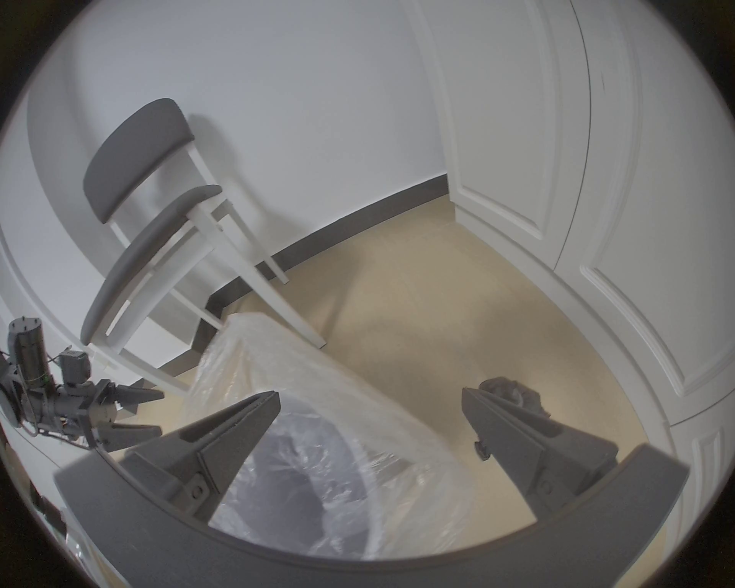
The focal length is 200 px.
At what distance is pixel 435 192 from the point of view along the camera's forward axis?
2.558 ft

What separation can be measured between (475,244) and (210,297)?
109.1 centimetres

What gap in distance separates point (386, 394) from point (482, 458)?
0.216 meters

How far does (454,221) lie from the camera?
66.2cm

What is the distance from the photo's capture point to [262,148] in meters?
0.498

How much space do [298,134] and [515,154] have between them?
1.996 ft

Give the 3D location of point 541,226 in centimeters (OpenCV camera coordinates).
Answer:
(34.7, -13.9, 30.1)

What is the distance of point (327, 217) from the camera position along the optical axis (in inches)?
28.92

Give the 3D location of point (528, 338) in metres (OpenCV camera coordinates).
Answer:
(0.341, 0.090, 0.344)

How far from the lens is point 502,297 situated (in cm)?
42.3

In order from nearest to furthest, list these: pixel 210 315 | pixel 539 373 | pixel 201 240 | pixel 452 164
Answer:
pixel 201 240 → pixel 539 373 → pixel 452 164 → pixel 210 315

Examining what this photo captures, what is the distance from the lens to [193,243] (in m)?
0.236

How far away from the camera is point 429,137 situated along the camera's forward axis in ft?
2.021

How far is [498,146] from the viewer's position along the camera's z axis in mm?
296

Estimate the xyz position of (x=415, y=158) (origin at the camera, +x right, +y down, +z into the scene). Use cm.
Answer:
(18.7, -53.4, 66.5)

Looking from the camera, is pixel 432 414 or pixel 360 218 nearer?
pixel 432 414

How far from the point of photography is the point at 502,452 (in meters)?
0.055

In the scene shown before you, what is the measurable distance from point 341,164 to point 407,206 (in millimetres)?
326

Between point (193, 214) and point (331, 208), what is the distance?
0.558m

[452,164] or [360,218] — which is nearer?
[452,164]

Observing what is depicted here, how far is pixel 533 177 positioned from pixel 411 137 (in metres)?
0.520

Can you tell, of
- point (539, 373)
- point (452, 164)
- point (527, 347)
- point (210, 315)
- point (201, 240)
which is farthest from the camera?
point (210, 315)

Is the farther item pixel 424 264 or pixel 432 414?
pixel 424 264
